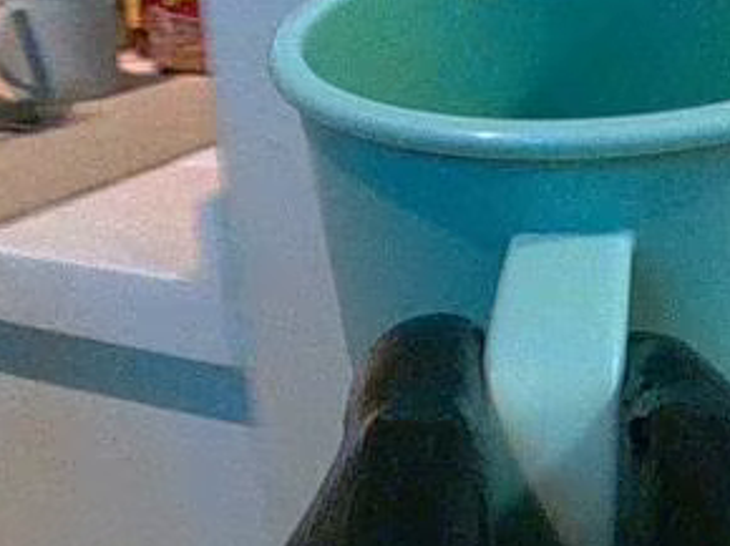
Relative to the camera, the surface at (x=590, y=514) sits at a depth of 8 cm.
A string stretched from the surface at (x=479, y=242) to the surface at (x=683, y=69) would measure 8 cm.
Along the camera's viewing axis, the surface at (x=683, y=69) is 17 cm out.
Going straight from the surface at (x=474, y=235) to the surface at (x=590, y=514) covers 3 cm.
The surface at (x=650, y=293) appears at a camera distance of 10 cm.
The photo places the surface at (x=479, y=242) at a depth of 11 cm.
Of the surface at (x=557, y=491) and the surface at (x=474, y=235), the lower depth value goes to the surface at (x=557, y=491).
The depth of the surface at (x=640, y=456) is 7 cm.
